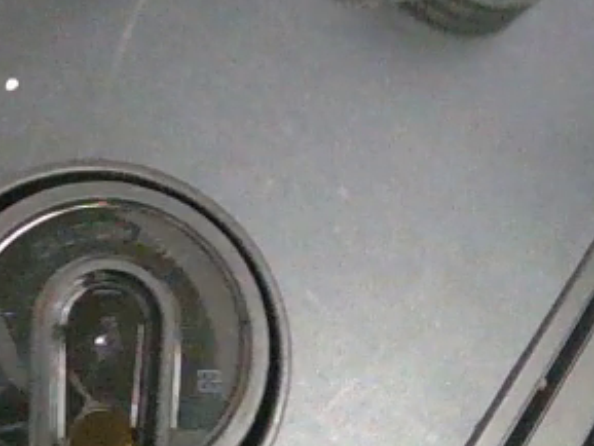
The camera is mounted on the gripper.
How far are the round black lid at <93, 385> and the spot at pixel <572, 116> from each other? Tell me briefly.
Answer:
roughly 29.7 cm
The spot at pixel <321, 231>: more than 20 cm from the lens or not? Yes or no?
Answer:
yes
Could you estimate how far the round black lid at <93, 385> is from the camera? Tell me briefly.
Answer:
Looks like 16.7 cm.
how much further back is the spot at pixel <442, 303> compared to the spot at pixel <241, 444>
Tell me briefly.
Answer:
My estimate is 15.7 cm.
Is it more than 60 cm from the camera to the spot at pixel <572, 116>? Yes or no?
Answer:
no
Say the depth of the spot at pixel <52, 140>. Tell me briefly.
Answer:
Close to 29.8 cm.
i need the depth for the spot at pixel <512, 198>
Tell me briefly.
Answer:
Estimated at 36.6 cm.
